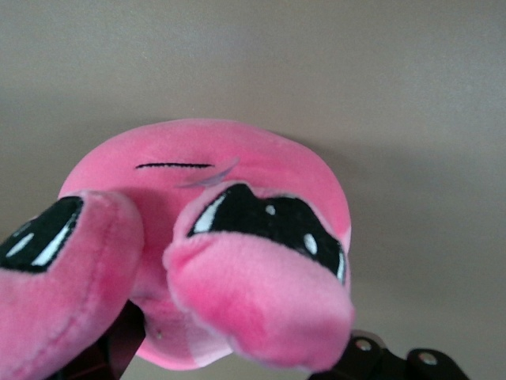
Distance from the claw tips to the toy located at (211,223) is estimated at 77 mm.
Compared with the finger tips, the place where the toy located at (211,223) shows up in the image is higher.
